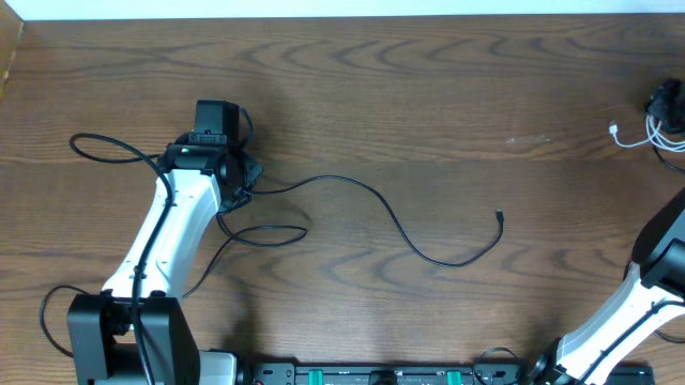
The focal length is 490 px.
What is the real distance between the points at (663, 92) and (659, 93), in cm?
0.5
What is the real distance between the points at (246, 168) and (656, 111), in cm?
68.0
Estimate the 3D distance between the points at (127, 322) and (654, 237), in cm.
55.6
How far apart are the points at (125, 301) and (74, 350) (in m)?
0.059
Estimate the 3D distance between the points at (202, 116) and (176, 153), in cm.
8.2
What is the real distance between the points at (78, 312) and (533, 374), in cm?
60.3
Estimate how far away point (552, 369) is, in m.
0.673
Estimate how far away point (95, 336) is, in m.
0.423
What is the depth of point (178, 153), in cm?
58.8
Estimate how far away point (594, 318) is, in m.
0.643
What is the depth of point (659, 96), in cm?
82.3
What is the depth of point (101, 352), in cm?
42.7
